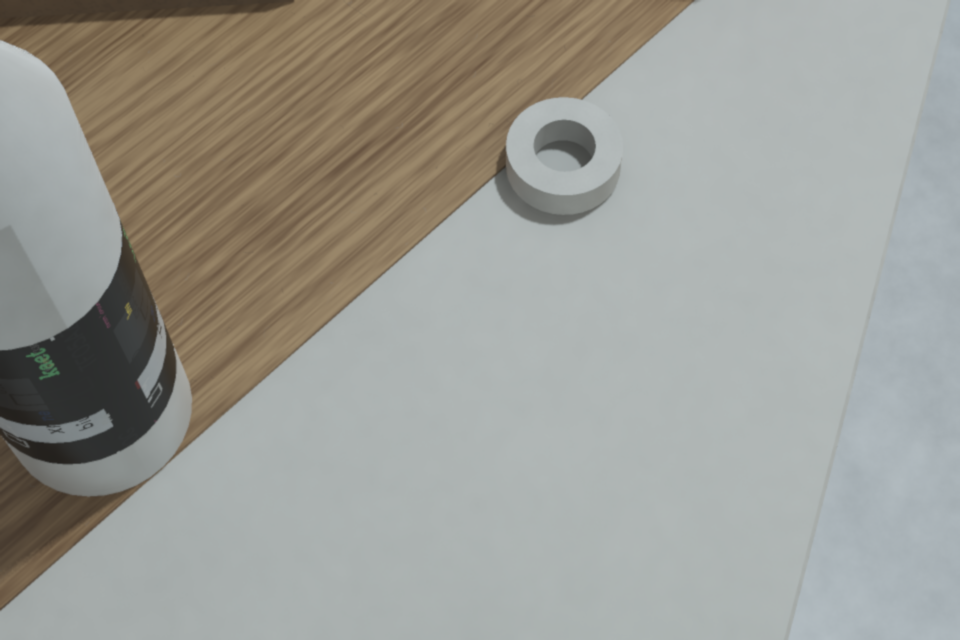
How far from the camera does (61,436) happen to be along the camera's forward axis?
652mm

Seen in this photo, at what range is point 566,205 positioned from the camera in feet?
2.544

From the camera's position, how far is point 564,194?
767 millimetres

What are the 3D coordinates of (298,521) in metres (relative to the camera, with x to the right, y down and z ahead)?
(-0.085, 0.094, 0.711)

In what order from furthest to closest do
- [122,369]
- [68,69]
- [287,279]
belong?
[68,69]
[287,279]
[122,369]

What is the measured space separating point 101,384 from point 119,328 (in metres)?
0.029

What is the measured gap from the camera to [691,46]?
32.87 inches

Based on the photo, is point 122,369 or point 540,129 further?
point 540,129

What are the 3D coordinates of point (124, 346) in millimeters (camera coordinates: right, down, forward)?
(-146, 11, 625)

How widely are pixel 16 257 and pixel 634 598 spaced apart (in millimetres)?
320

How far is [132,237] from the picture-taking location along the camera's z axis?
0.780 m

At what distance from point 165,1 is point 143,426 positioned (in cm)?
27.6

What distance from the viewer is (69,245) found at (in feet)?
1.800

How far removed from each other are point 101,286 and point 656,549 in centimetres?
28.2

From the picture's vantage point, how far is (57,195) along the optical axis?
52.6cm

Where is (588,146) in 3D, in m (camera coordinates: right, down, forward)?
(0.057, -0.091, 0.797)

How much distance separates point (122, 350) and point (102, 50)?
0.888 ft

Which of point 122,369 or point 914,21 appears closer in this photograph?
point 122,369

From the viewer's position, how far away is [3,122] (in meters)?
0.502

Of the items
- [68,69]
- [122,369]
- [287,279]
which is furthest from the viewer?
[68,69]

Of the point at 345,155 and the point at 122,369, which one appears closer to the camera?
the point at 122,369

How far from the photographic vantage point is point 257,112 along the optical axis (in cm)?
81.5

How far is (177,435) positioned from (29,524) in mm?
79
